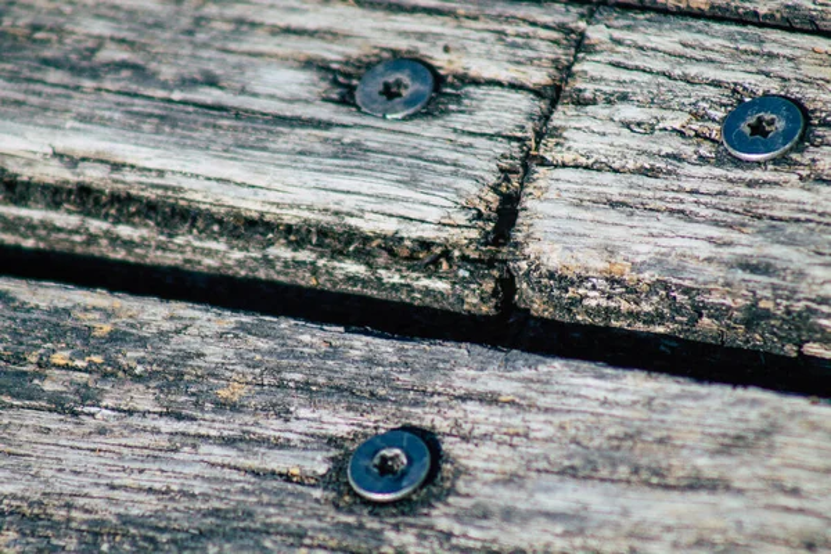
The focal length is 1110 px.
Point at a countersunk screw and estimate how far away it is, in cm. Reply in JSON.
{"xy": [395, 89], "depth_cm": 17.9}
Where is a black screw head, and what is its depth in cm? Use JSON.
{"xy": [389, 466], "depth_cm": 14.2}
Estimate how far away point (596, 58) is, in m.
0.18
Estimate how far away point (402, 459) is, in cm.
14.1
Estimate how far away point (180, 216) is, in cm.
17.2
